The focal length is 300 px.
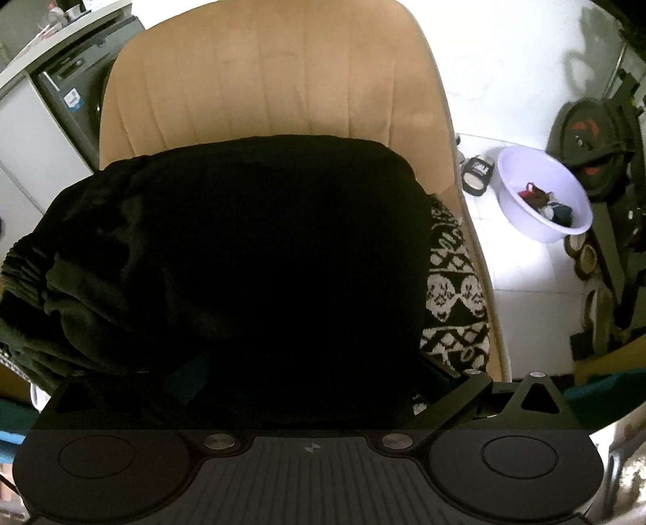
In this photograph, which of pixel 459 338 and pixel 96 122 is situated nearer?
pixel 459 338

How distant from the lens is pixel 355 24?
197 mm

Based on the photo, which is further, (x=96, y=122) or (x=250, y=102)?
(x=96, y=122)

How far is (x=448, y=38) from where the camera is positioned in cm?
81.1

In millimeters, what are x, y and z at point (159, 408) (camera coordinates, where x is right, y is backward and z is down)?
(-38, -65, 32)

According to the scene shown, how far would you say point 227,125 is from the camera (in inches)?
10.36

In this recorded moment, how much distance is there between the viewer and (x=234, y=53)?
8.80 inches

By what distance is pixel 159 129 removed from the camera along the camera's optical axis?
10.53 inches

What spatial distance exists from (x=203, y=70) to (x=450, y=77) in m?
1.204

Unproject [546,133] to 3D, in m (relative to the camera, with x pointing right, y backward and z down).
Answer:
(1.168, -1.012, -0.729)

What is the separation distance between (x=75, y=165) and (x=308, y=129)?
102.3 centimetres

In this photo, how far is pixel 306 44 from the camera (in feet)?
0.702

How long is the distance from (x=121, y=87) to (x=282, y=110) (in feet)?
0.666

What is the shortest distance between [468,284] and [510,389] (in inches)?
4.66

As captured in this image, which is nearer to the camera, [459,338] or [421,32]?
[459,338]

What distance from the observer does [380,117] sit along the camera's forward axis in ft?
0.788

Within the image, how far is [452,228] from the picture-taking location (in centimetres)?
20.0

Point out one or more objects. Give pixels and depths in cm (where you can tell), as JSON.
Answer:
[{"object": "sandal", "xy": [479, 172], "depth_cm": 104.4}, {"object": "black garment", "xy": [250, 250]}, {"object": "black-and-white skull-patterned garment", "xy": [456, 291], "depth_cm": 17.3}, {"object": "tan padded chair", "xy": [275, 81], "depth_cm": 23.7}, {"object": "white basin", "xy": [521, 170], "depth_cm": 100.4}]
